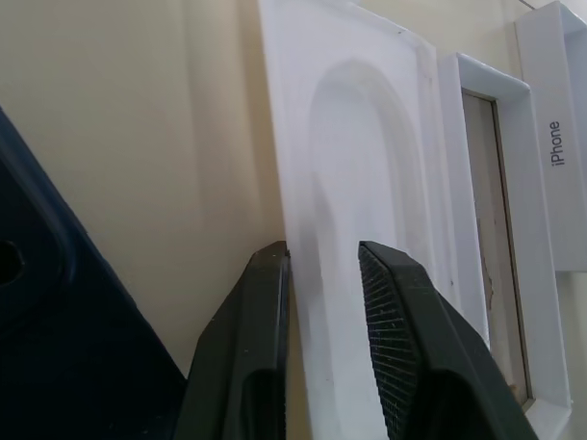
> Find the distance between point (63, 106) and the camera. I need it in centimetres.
Around 7.6cm.
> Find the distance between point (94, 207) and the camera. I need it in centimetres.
Around 7.8cm.
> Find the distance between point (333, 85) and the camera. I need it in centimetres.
Around 12.4cm.
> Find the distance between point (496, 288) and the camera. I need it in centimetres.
Around 21.7cm.
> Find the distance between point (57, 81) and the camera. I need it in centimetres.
Around 7.5cm.
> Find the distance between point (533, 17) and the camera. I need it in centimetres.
Around 25.5cm.
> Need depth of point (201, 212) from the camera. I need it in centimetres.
Around 9.3cm.
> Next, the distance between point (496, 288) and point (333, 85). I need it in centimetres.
My estimate is 16.2cm.
